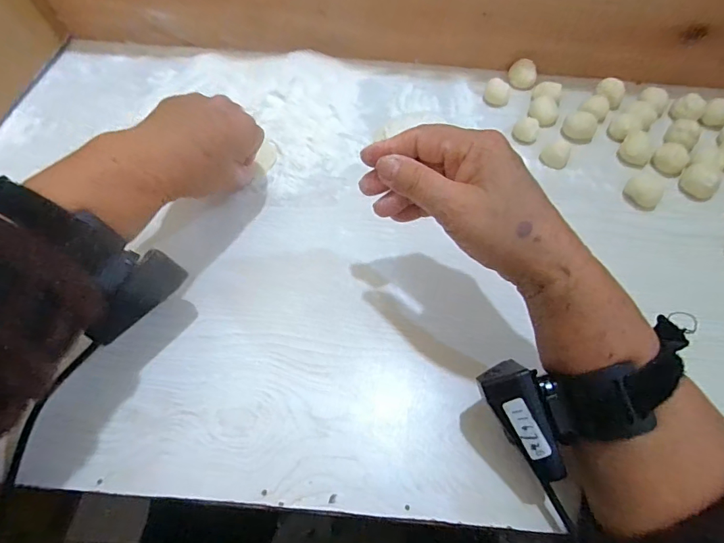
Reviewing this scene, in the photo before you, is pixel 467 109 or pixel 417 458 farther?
pixel 467 109

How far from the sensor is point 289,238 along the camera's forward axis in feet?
1.284

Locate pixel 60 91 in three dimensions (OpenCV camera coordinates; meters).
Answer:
(-0.317, -0.188, 0.478)

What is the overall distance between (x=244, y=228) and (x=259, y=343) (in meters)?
0.112

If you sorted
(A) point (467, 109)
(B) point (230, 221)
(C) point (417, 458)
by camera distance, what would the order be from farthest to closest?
(A) point (467, 109) > (B) point (230, 221) > (C) point (417, 458)

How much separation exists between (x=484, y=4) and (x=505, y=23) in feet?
0.102

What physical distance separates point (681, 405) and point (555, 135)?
1.019 feet

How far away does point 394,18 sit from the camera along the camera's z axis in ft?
1.555

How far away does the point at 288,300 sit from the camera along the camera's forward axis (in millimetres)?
361

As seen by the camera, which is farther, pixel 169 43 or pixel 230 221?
pixel 169 43

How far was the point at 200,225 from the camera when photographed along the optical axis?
0.394 metres

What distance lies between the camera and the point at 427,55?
0.503 meters

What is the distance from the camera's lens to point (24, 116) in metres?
0.462

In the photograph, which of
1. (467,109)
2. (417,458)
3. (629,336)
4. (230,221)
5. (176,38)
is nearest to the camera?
(629,336)

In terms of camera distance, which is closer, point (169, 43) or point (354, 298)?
point (354, 298)

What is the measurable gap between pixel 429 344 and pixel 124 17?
492mm

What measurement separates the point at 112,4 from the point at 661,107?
0.601 meters

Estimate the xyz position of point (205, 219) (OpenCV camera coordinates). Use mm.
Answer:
(-139, -46, 398)

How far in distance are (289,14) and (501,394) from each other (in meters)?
0.448

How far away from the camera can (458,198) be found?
0.806 feet

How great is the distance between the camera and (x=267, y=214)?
0.404 metres

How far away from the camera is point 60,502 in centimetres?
87.5

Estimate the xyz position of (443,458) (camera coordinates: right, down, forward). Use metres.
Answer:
(0.057, 0.130, 0.297)
